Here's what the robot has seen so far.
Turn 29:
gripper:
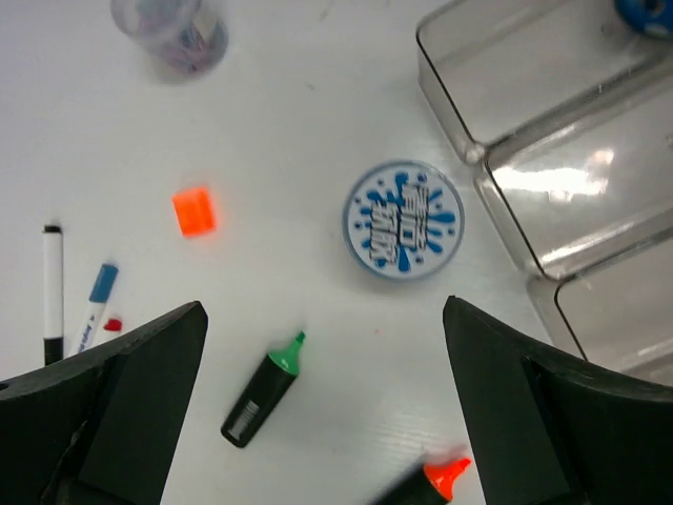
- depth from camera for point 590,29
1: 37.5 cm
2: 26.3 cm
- 2: 26.3 cm
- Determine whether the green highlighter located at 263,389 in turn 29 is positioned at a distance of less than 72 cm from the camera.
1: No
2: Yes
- 2: Yes
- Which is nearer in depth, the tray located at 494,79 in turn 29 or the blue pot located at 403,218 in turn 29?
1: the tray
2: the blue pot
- 2: the blue pot
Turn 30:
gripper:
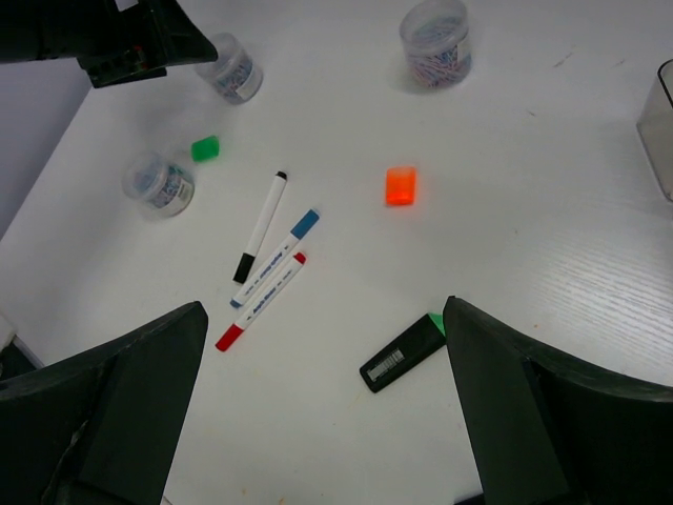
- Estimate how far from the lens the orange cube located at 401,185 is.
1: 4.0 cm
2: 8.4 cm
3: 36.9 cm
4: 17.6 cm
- 3: 36.9 cm
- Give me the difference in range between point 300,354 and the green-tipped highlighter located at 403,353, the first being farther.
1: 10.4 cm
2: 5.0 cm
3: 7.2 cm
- 2: 5.0 cm
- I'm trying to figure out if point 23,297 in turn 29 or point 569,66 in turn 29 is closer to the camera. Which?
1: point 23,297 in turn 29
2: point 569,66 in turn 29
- 2: point 569,66 in turn 29
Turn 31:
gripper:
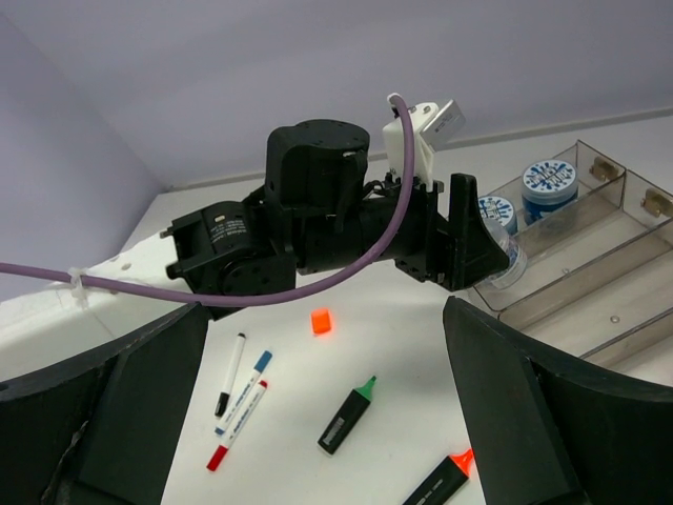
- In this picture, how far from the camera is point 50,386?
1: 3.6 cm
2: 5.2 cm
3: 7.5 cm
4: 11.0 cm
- 3: 7.5 cm
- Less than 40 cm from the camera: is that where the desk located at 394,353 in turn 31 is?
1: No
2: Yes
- 1: No
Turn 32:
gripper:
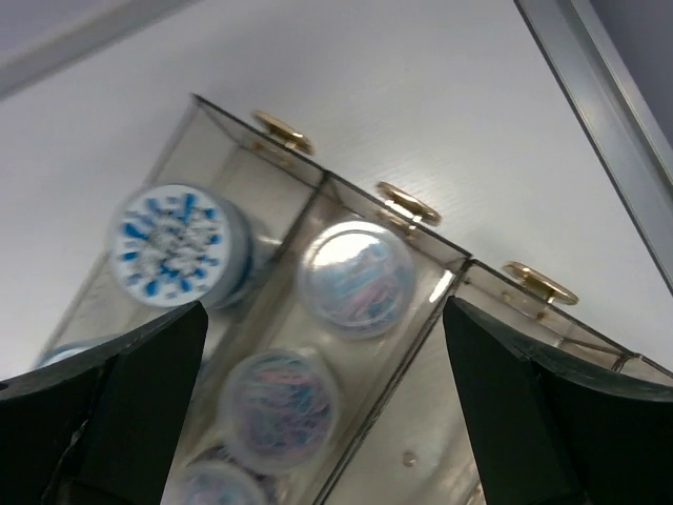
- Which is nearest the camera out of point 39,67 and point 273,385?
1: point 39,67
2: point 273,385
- 2: point 273,385
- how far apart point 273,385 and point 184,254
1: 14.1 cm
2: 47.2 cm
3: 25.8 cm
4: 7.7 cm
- 4: 7.7 cm
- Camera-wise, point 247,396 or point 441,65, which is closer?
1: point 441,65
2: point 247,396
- 2: point 247,396
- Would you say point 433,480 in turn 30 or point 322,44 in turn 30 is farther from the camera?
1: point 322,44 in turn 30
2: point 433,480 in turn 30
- 1: point 322,44 in turn 30
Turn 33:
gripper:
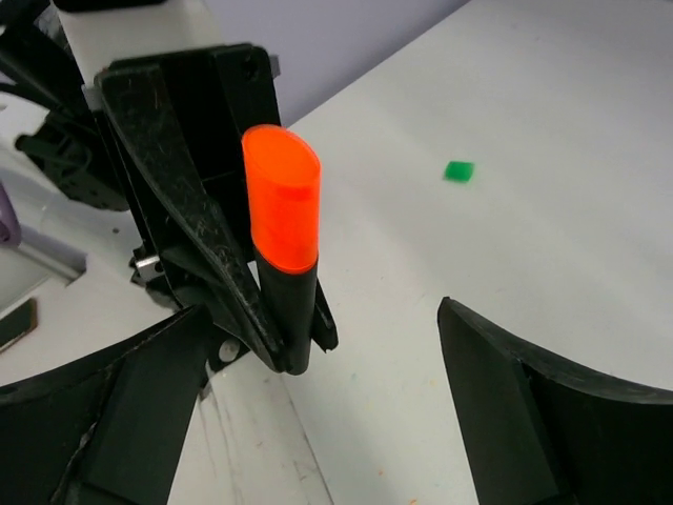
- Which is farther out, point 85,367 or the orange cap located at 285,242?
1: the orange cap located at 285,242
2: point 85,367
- 1: the orange cap located at 285,242
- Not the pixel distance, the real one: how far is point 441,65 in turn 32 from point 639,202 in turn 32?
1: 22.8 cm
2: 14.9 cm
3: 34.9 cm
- 2: 14.9 cm
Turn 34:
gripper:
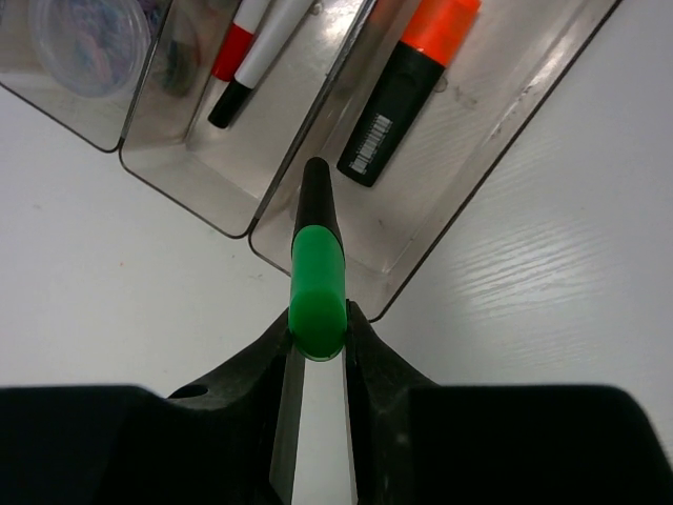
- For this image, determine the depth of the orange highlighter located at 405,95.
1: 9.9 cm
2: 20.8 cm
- 2: 20.8 cm
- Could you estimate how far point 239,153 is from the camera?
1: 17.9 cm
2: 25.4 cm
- 2: 25.4 cm
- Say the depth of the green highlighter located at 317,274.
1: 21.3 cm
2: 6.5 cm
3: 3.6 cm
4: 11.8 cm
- 4: 11.8 cm
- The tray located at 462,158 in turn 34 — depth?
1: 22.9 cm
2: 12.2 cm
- 1: 22.9 cm
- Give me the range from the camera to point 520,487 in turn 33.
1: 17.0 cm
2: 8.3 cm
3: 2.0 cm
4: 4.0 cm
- 2: 8.3 cm
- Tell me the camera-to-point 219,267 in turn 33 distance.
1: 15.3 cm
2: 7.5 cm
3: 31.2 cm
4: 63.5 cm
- 1: 15.3 cm
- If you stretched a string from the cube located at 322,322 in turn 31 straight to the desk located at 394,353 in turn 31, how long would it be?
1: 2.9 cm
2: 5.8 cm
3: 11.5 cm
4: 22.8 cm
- 3: 11.5 cm
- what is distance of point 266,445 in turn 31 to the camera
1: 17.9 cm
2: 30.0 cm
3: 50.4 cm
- 3: 50.4 cm
